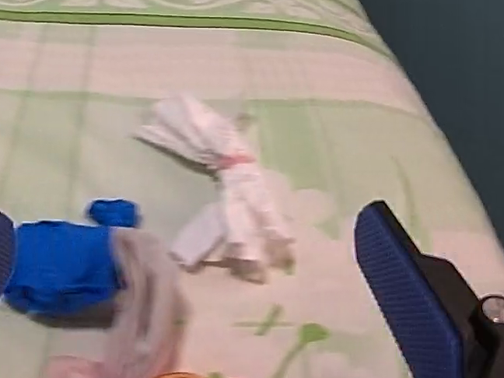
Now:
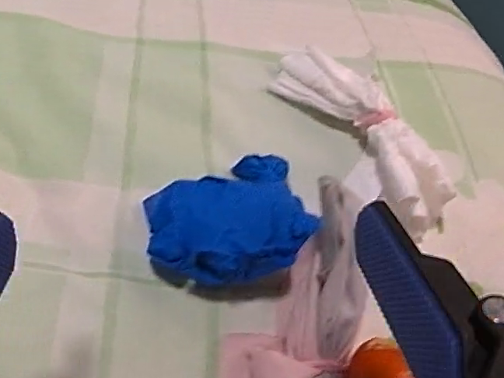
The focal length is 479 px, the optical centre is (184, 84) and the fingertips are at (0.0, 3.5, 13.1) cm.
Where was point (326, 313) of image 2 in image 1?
[122, 347]
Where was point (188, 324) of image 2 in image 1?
[26, 345]
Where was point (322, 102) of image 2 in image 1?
[182, 147]
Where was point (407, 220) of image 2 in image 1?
[239, 263]
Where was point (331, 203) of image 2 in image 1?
[119, 252]
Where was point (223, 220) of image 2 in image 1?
[41, 260]
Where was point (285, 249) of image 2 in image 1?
[94, 287]
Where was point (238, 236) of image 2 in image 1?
[52, 274]
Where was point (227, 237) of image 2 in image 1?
[42, 275]
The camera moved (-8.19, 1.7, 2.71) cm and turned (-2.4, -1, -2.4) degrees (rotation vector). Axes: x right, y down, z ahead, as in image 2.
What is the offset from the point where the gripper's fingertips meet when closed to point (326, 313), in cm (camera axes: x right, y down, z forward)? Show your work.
Match in image 1: (122, 347)
Lens distortion: too large to triangulate
Depth ≈ 16.5 cm
Right of the camera ≈ 5.5 cm
Down from the camera ≈ 8.9 cm
Offset = (right, down, depth) - fingertips = (5.5, 8.9, 16.5) - (0.0, 3.5, 13.1) = (5.5, 5.4, 3.4) cm
Is that point where the fingertips would close? no
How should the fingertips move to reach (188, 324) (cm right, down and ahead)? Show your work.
Match in image 1: (26, 345)
Lens distortion: too large to triangulate
Depth ≈ 18.3 cm
Right of the camera ≈ 0.2 cm
Down from the camera ≈ 10.1 cm
Offset = (right, down, depth) - fingertips = (0.2, 10.1, 18.3) - (0.0, 3.5, 13.1) = (0.2, 6.6, 5.2) cm
Is that point where the fingertips would close? no
